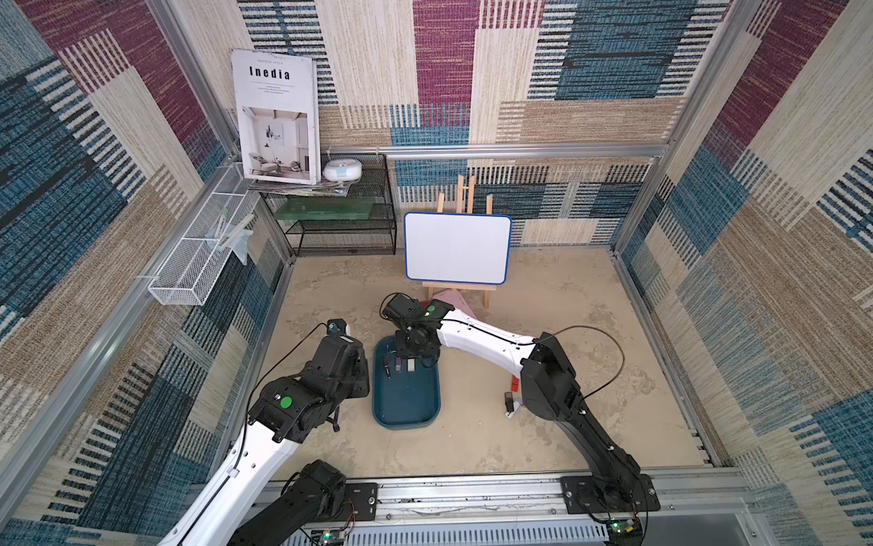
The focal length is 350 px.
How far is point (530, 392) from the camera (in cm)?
55.8
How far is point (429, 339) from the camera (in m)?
0.680
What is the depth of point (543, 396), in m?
0.546
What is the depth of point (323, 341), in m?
0.525
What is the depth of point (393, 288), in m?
1.136
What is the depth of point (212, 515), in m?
0.400
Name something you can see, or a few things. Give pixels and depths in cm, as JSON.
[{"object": "white board blue frame", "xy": [482, 255], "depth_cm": 97.5}, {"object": "aluminium front rail", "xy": [447, 512], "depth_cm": 74.0}]
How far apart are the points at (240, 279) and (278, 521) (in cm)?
66.4
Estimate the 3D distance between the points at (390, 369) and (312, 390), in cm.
43.5
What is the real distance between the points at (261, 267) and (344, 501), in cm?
72.8
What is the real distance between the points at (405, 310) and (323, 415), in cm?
28.3
